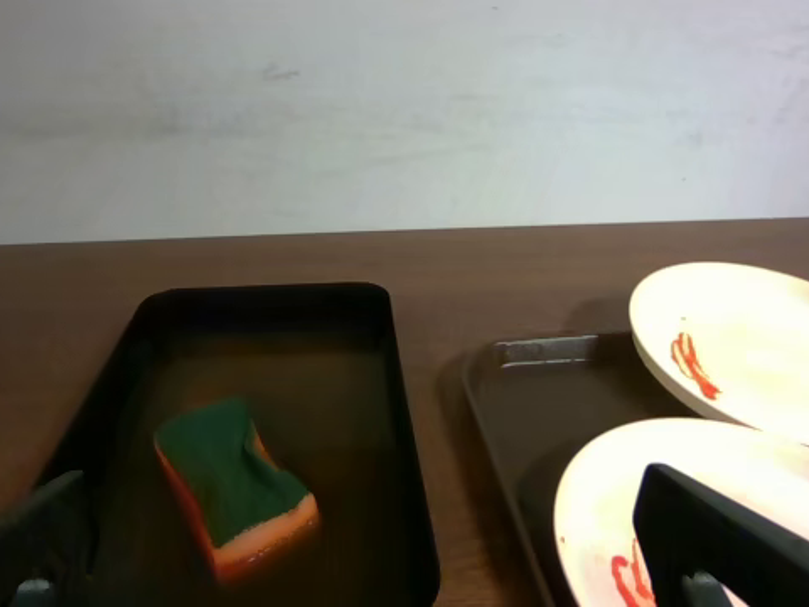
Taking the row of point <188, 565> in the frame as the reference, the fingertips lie above it.
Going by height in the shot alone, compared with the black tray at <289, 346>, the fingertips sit lower.
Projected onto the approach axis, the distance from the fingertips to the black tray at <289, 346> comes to 0.297 meters.
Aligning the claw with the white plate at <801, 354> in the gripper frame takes 0.312 meters to the right and 0.132 meters down.
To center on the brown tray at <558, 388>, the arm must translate right.
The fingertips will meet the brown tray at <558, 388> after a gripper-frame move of 0.133 meters to the right, 0.149 meters down and 0.248 meters forward.
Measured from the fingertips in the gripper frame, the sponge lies 0.060 meters to the left, 0.135 meters down and 0.128 meters forward.
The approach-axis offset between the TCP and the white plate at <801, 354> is 0.265 meters.
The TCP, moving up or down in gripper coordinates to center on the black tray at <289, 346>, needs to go 0.144 meters down.
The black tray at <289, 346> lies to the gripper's left.
